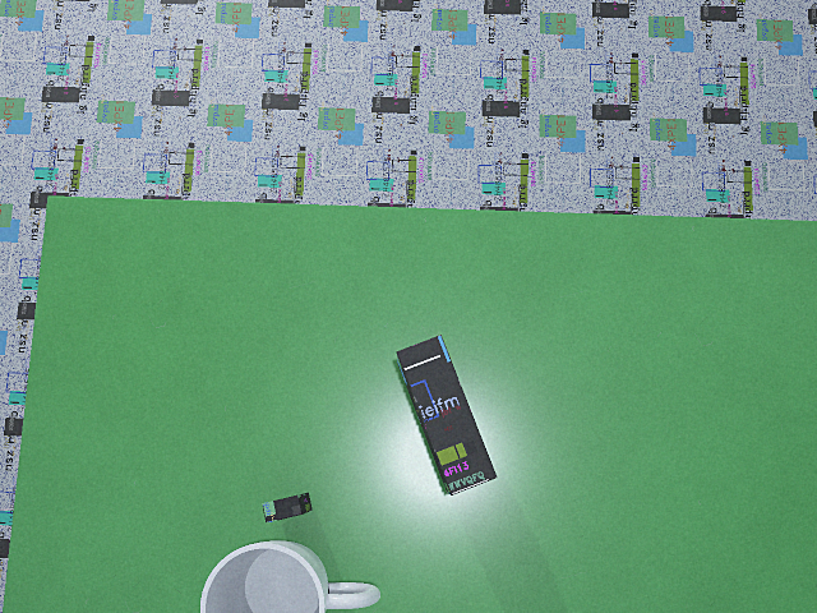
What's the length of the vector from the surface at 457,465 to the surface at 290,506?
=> 126 mm.
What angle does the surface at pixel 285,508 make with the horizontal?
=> 0 degrees.
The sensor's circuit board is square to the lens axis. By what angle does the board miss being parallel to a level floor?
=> 10 degrees.
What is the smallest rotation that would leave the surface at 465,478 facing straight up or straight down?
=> 0 degrees.
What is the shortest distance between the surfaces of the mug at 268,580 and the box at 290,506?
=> 13 mm.
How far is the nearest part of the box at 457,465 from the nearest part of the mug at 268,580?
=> 86 mm.
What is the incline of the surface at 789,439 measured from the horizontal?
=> 0 degrees.
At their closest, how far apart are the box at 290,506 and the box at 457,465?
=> 104 mm.
